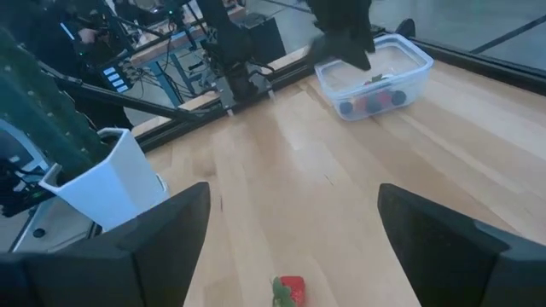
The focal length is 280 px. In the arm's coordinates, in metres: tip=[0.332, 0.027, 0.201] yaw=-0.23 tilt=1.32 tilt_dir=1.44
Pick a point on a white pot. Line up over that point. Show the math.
White pot: pixel (116, 191)
Going straight down, the gripper lands: below the picture
Gap right in the picture ~ -0.298 m
Gap up in the picture ~ 0.212 m
Picture right, in the arm's axes = (cos(yaw), sin(yaw)) = (cos(-0.23), sin(-0.23)) = (0.974, -0.228)
Picture up, in the arm's axes = (-sin(yaw), cos(yaw)) = (0.228, 0.974)
Move = gap right * picture right + gap up * picture up = -0.298 * (0.974, -0.228) + 0.212 * (0.228, 0.974) = (-0.242, 0.274) m
Goal = tip + move = (0.332, 0.027) + (-0.242, 0.274) = (0.090, 0.301) m
Length of the move = sqrt((-0.242)**2 + 0.274**2) = 0.366 m
Lined up before the move (within 0.02 m)? 0.366 >= 0.02, so no
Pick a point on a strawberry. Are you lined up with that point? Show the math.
Strawberry: pixel (288, 285)
Going straight down, the gripper lands: below the picture
Gap right in the picture ~ -0.065 m
Gap up in the picture ~ 0.067 m
Picture right, in the arm's axes = (cos(yaw), sin(yaw)) = (cos(-0.23), sin(-0.23)) = (0.974, -0.228)
Picture up, in the arm's axes = (-sin(yaw), cos(yaw)) = (0.228, 0.974)
Move = gap right * picture right + gap up * picture up = -0.065 * (0.974, -0.228) + 0.067 * (0.228, 0.974) = (-0.048, 0.080) m
Goal = tip + move = (0.332, 0.027) + (-0.048, 0.080) = (0.284, 0.107) m
Length of the move = sqrt((-0.048)**2 + 0.080**2) = 0.093 m
Lined up (within 0.02 m)? 0.093 >= 0.02, so no
